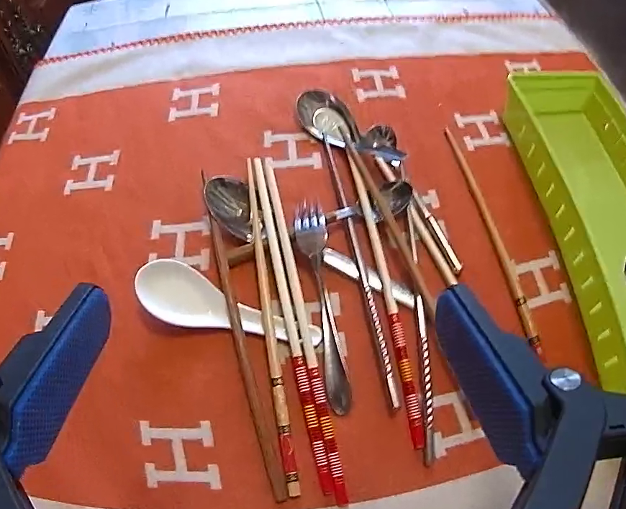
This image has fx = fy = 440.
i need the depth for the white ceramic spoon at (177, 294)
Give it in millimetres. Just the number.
285
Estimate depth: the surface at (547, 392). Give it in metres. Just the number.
0.079
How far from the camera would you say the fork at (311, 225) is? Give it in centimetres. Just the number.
30.5
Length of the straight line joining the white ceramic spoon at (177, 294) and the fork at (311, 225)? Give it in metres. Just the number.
0.102
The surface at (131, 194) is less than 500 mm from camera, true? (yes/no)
yes
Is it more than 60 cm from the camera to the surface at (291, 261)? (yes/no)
no
